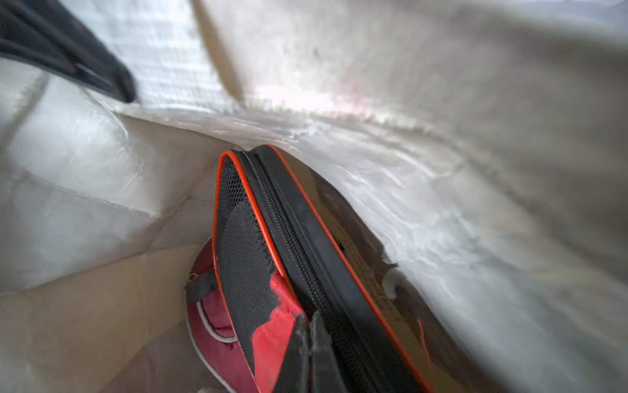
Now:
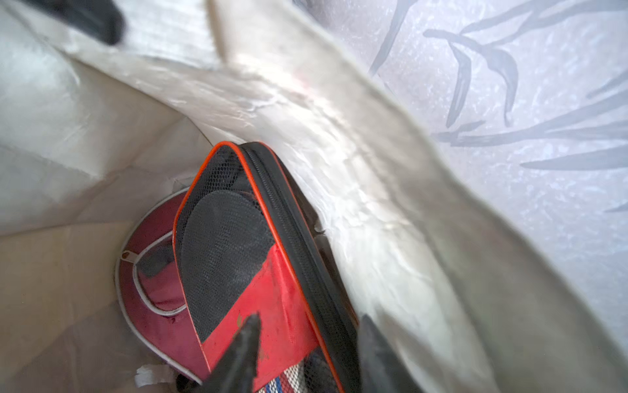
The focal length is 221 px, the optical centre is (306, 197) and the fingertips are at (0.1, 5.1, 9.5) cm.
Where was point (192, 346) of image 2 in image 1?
[247, 377]
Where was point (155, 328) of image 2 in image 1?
[215, 352]
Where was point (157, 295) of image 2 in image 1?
[216, 320]
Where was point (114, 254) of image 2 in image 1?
[183, 276]
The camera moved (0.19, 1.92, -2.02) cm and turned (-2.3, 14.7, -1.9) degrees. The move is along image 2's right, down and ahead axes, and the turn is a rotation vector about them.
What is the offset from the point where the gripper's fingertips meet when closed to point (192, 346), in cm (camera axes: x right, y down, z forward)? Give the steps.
Match in image 1: (247, 377)
Lens distortion: small
Corrected for the turn = (247, 377) rotated by (2.3, -14.7, 1.9) degrees = (177, 379)
Disparity in y = 379 - 346 = 33 px
Pixels from centre = 379 - 197 = 182 px
Depth = (focal length * move down - pixels from centre * move ahead) / disparity = (221 * 1.92 - 182 * (-2.02)) / 33 = (424.32 - (-367.64)) / 33 = 791.96 / 33 = 24.0 cm
Right of the camera: about -12.4 cm
Down from the camera: about 15.1 cm
From the fingertips = (right, down, depth) - fingertips = (-12.4, 15.1, 24.0) - (0.1, 5.1, 9.5) = (-12.5, 10.0, 14.5) cm
Between the fingers? no
